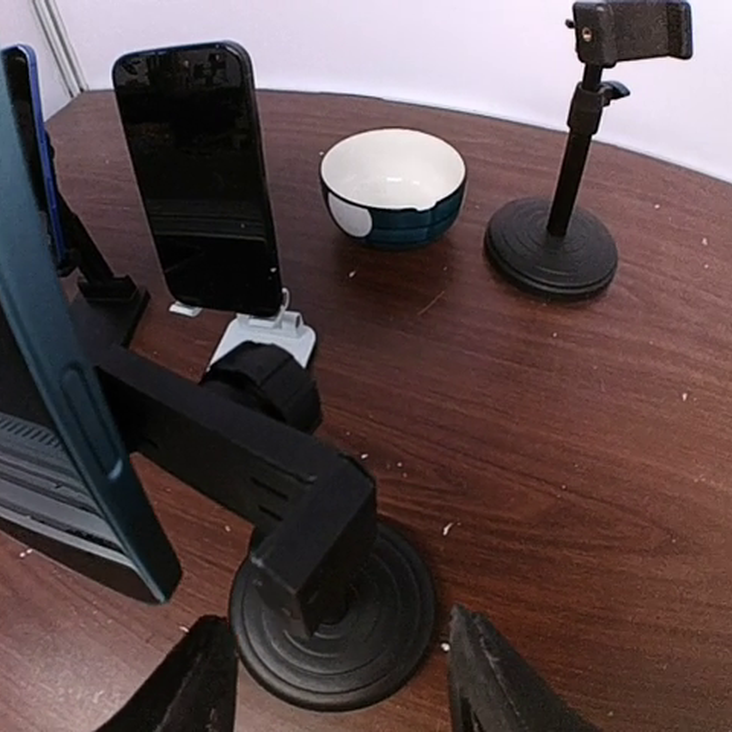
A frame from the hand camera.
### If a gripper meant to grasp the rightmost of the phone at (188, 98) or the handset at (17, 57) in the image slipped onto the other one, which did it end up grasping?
the handset

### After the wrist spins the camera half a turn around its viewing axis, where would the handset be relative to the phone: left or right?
right

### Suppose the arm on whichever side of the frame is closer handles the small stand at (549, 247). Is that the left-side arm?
no

